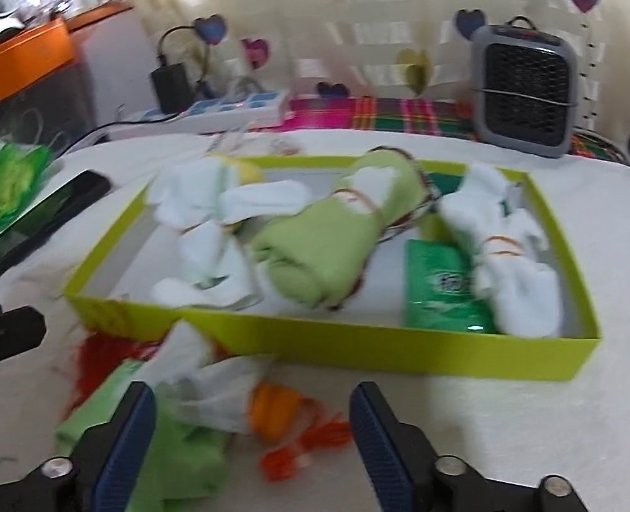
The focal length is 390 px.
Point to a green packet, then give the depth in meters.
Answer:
(439, 290), 0.201 meters

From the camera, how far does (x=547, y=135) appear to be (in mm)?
343

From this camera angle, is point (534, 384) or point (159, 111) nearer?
point (534, 384)

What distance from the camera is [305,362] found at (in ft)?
0.59

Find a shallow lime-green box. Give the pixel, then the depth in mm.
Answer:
(379, 344), 162 mm

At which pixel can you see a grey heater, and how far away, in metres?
(525,90), 0.332 metres

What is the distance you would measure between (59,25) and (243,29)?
29.3cm

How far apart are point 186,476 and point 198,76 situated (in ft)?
1.75

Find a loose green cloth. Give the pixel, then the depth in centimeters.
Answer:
[176, 467], 12.6 centimeters

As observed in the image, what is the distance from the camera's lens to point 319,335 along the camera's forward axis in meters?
0.16

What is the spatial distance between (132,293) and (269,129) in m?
0.30

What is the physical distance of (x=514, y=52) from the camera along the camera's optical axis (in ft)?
1.03

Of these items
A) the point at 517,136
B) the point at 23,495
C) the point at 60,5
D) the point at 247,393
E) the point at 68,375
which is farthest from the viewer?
the point at 60,5

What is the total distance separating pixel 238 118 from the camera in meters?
0.46

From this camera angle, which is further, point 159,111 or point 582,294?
point 159,111

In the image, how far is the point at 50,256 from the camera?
0.28 meters

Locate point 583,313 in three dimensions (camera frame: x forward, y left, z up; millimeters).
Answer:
(159, -136, -24)

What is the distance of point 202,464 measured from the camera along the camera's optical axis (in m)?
0.13

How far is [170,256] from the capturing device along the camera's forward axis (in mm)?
250

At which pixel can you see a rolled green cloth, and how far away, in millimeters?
(318, 245), 188 millimeters

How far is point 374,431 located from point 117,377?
123 mm

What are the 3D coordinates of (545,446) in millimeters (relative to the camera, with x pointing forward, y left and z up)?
(139, -109, -80)

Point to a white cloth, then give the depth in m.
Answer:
(214, 385), 0.145 m
